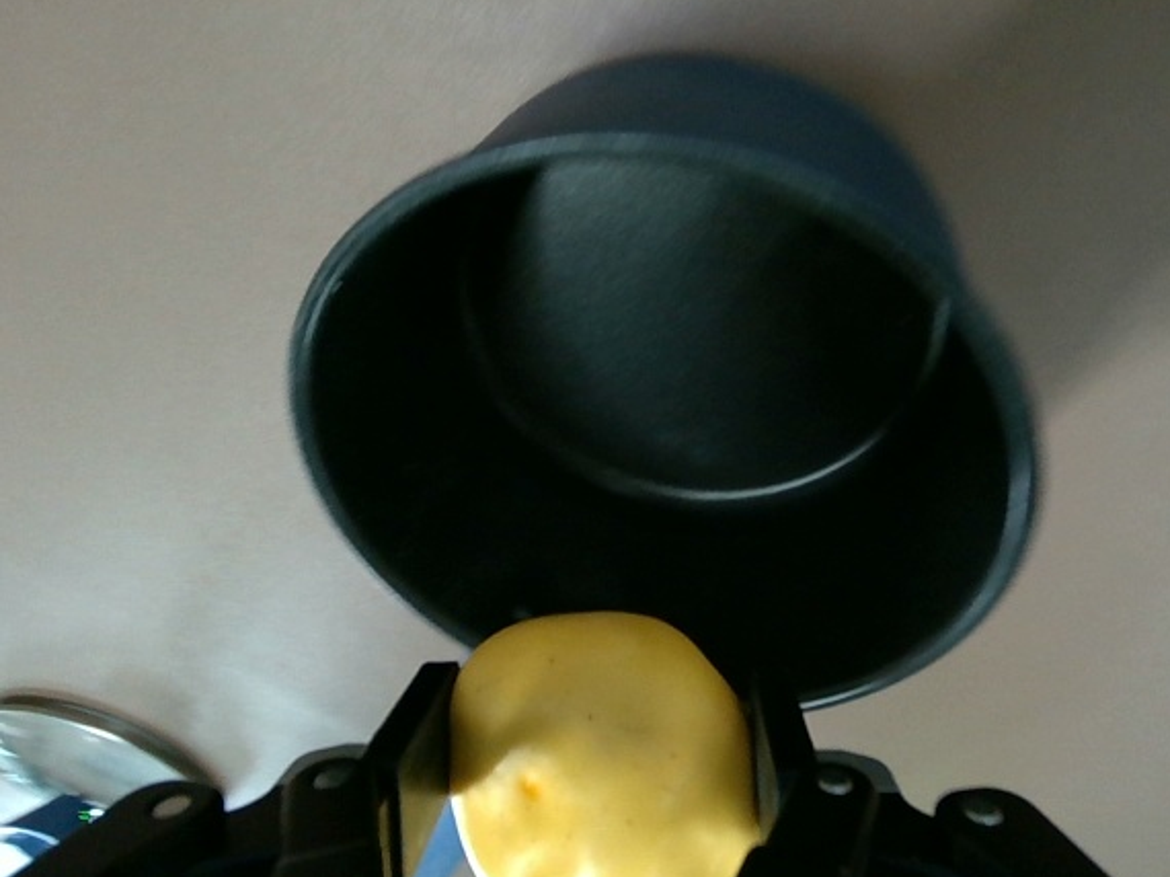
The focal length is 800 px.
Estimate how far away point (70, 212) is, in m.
0.27
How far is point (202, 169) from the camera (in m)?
0.25
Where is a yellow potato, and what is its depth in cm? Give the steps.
Location: (600, 740)
Edges: (452, 758), (750, 758)
Size in pixels = 750 - 452 = 298 px
Actual size ~ 5.2 cm
Distance = focal length * actual size / size in pixels = 800 * 5.2 / 298 = 14.0 cm
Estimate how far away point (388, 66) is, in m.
0.22
